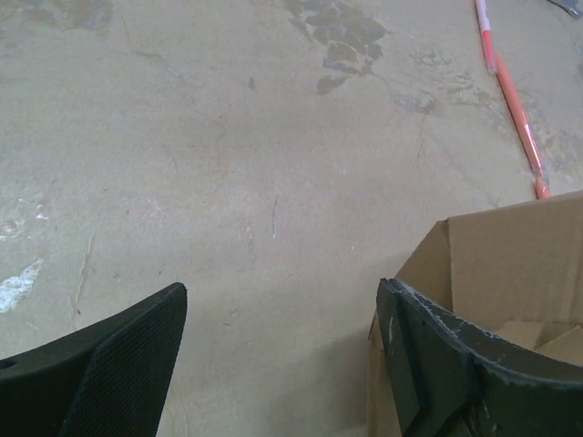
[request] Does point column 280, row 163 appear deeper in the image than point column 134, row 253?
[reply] yes
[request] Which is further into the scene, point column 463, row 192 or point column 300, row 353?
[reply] point column 463, row 192
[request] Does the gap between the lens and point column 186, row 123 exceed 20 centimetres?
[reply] yes
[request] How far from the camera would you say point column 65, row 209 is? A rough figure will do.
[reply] 21 centimetres
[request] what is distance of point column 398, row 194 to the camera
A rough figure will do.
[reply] 30 centimetres
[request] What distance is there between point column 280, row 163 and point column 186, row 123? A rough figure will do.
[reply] 7 centimetres
